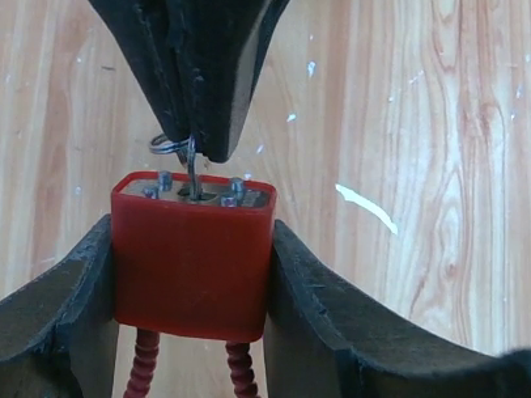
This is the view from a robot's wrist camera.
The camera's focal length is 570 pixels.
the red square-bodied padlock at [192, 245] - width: 1.2 inches.
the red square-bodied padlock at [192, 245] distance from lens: 4.3 inches.
